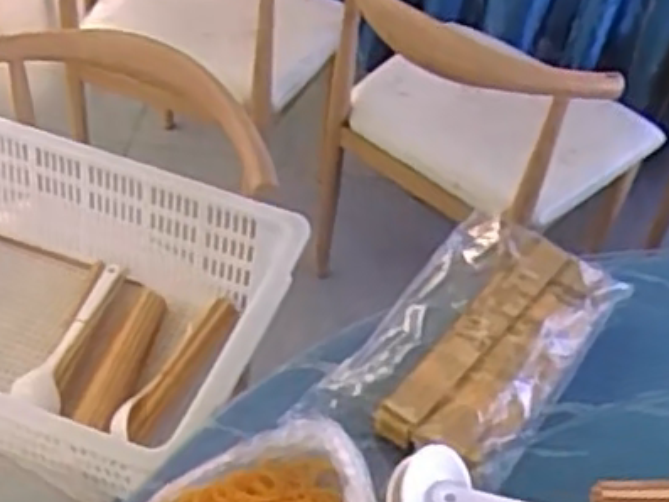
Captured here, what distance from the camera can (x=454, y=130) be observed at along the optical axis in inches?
61.65

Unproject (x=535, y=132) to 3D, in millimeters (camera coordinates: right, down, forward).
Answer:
(293, -174, 1471)

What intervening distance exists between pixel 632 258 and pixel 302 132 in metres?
0.825

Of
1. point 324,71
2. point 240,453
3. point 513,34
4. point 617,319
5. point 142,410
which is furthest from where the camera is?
point 513,34

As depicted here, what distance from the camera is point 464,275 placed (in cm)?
97.7

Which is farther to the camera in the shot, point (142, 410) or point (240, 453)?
point (142, 410)

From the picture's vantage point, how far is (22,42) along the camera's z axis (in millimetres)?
1284

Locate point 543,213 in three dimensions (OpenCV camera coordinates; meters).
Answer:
(0.318, -0.057, 1.523)

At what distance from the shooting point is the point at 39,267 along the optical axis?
4.440 feet

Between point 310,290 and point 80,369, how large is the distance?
772 mm

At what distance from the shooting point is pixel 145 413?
113.2cm

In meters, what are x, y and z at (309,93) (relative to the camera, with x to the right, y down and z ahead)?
(-0.044, -0.270, 1.689)

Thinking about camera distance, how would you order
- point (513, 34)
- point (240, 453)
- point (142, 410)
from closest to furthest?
point (240, 453) < point (142, 410) < point (513, 34)

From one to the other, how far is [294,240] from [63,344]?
326mm

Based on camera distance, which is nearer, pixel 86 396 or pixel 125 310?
pixel 86 396

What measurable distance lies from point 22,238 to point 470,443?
80.6 cm

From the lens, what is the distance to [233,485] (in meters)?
0.787

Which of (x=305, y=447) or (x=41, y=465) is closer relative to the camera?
(x=305, y=447)

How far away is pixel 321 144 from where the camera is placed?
67.62 inches

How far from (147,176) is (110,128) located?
798mm

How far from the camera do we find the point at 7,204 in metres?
1.359

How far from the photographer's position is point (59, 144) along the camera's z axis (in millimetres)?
1285

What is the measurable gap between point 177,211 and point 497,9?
91.8 cm
